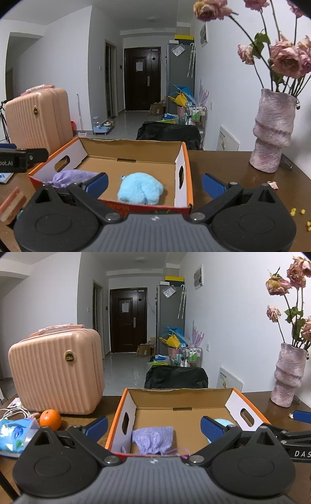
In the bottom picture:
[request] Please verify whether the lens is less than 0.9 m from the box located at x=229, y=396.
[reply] Yes.
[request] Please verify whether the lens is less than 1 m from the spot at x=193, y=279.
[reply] No.
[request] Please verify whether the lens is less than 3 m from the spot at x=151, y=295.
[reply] No.
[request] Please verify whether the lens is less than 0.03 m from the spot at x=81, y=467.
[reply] No.
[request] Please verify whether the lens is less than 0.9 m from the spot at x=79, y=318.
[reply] No.
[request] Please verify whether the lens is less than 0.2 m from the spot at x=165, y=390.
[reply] No.
